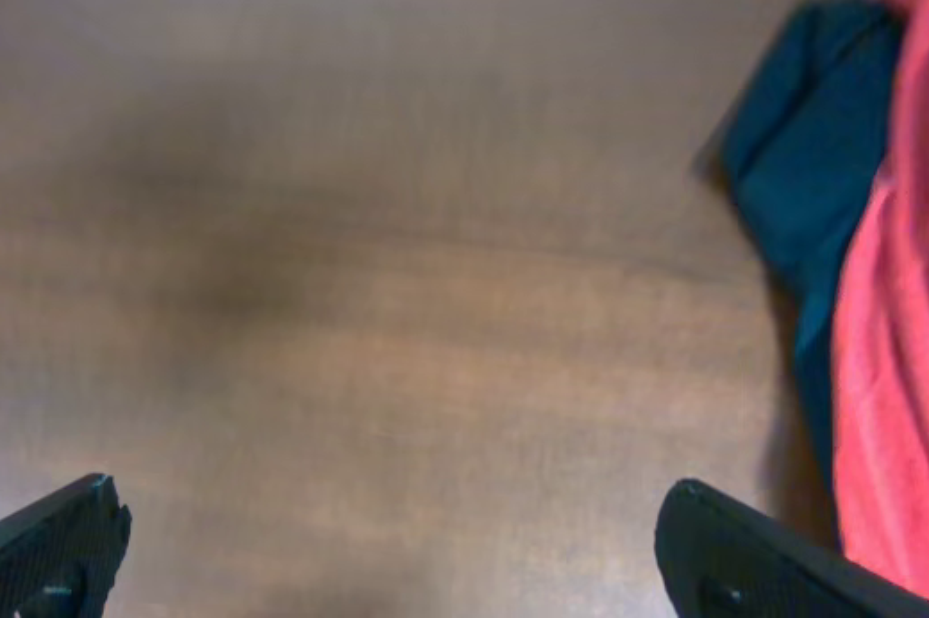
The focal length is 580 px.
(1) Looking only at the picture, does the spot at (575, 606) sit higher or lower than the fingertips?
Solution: Lower.
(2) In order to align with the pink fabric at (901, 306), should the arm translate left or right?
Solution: Right.
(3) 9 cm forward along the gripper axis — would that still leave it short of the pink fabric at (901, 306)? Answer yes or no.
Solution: Yes.
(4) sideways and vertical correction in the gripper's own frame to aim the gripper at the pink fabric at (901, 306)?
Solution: Right by 28.2 cm, then down by 6.7 cm.
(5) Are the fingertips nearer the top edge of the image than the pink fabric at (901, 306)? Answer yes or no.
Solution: No.
